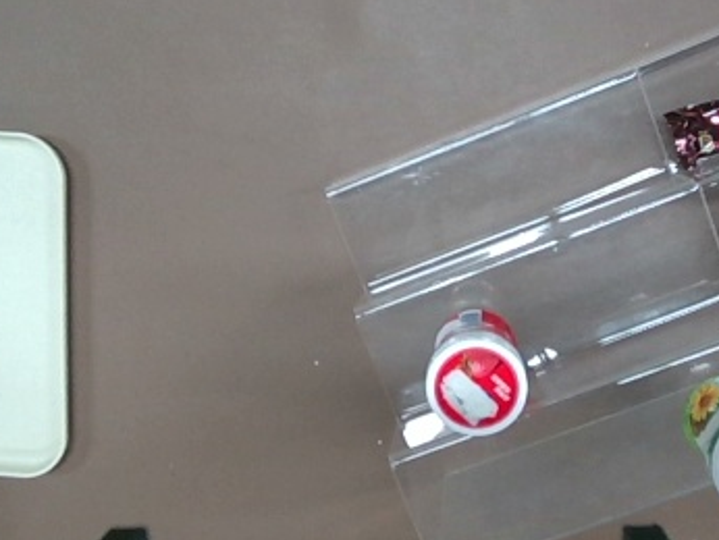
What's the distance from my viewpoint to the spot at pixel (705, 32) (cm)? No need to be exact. 53
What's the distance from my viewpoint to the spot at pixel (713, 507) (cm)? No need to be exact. 58
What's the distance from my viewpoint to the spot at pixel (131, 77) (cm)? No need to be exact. 60
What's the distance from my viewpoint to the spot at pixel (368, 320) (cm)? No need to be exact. 58
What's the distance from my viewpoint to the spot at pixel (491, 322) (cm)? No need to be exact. 44
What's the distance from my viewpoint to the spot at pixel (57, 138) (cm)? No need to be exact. 61
